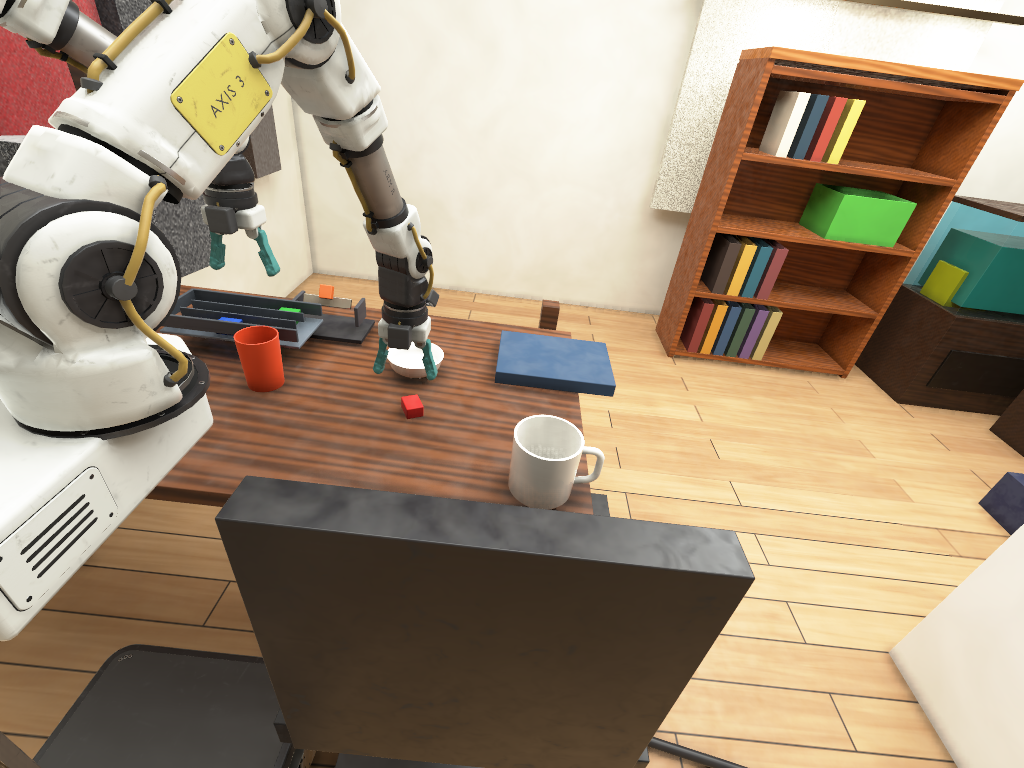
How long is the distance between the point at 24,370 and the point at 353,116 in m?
0.356

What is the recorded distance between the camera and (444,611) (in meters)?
0.432

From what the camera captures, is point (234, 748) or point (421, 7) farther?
point (421, 7)

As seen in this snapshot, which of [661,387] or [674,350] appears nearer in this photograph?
[661,387]

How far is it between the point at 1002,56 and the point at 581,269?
7.573 ft

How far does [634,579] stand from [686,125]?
272.8 centimetres

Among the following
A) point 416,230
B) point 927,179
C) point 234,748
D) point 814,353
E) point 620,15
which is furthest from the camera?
point 814,353

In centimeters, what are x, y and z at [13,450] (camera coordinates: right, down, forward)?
(-34.3, 4.6, 32.6)

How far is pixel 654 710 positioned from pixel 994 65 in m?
3.553

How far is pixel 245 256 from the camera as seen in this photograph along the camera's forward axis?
236.3 centimetres

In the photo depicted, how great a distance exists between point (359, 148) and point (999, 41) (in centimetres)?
347.6

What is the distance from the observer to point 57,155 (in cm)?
30.1

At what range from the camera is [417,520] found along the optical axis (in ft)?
1.303

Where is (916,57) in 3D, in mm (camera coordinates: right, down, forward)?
(1962, -1583, 2298)

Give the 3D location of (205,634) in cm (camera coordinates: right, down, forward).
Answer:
(-77.7, 63.5, 120.2)

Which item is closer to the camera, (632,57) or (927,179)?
(927,179)

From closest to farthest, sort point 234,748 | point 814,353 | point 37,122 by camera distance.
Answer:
point 234,748
point 37,122
point 814,353

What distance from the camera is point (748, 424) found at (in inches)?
88.69

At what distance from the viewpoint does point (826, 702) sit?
1231mm

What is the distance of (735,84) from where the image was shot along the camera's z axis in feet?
7.359

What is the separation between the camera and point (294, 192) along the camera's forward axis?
9.148ft

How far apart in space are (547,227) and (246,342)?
7.853ft

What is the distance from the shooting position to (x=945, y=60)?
2299mm
